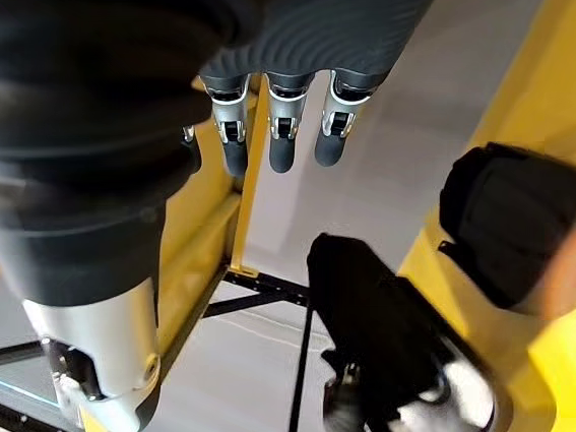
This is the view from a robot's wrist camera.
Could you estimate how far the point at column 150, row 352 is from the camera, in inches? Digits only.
3.0
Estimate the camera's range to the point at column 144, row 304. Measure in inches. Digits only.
2.7
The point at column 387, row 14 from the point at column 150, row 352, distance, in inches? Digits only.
3.8
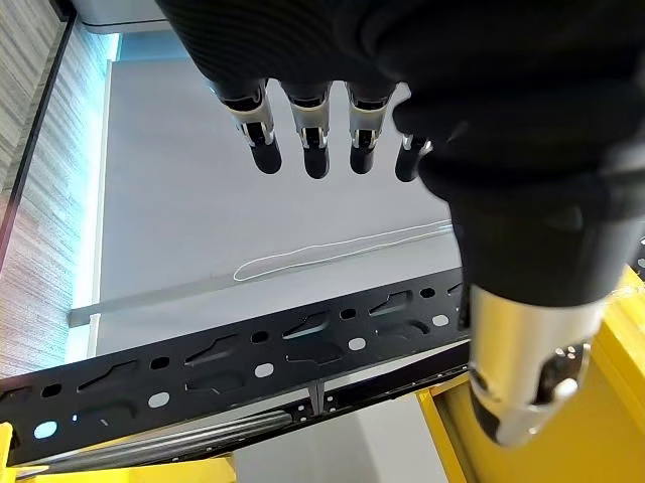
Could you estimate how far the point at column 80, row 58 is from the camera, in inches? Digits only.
42.4
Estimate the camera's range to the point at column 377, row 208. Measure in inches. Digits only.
42.0
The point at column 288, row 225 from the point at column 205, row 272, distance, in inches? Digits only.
11.4
